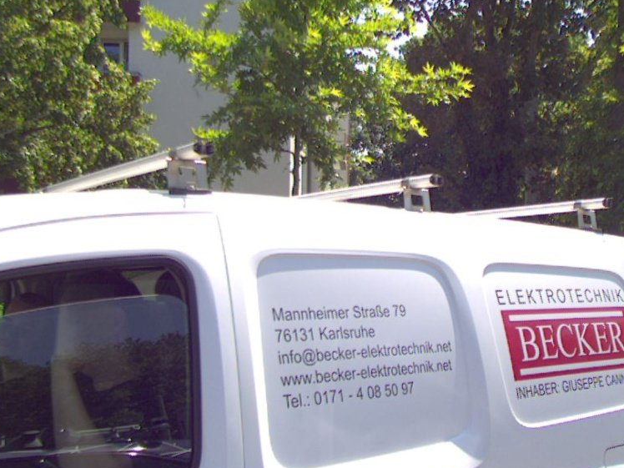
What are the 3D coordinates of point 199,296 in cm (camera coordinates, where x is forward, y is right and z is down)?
(206, -28, 15)

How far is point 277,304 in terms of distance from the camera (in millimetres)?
2167

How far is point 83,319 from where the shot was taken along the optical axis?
6.08 feet

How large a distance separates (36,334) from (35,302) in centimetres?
20

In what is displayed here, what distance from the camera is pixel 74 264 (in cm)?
182

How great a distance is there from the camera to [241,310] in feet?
6.63

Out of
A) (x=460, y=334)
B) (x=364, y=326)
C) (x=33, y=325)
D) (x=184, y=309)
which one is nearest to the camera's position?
(x=33, y=325)

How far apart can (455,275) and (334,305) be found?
1.69 ft

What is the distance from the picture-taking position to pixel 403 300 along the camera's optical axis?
2455 mm

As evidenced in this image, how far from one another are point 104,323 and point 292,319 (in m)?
0.49

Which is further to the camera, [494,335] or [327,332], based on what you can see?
[494,335]

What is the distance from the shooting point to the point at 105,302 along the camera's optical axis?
189 cm

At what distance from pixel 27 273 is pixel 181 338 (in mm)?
469

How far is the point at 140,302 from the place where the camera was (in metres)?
2.27

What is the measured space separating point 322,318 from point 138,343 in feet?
1.63

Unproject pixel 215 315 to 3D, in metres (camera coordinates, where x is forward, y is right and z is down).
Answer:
(2.03, -0.23, 0.19)

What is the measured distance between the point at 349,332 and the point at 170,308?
0.49m

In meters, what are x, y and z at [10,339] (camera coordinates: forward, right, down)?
(1.76, -0.63, 0.22)

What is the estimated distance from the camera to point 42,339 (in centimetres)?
184

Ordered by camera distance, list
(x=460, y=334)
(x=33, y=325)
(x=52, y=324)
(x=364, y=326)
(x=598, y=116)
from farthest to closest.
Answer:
(x=598, y=116)
(x=460, y=334)
(x=364, y=326)
(x=52, y=324)
(x=33, y=325)

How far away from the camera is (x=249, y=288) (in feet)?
6.94

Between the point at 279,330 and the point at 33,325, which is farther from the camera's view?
the point at 279,330

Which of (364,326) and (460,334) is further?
(460,334)
